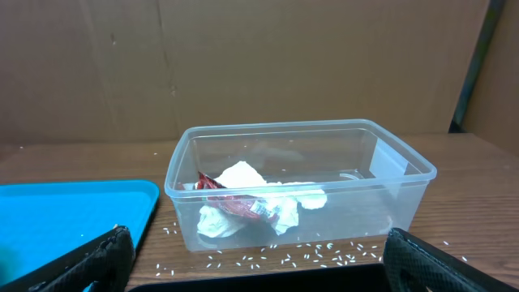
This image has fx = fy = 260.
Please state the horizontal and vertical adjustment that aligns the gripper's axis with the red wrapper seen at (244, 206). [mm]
left: 15 millimetres, then down: 114 millimetres
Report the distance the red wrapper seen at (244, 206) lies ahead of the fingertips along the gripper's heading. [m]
0.167 metres
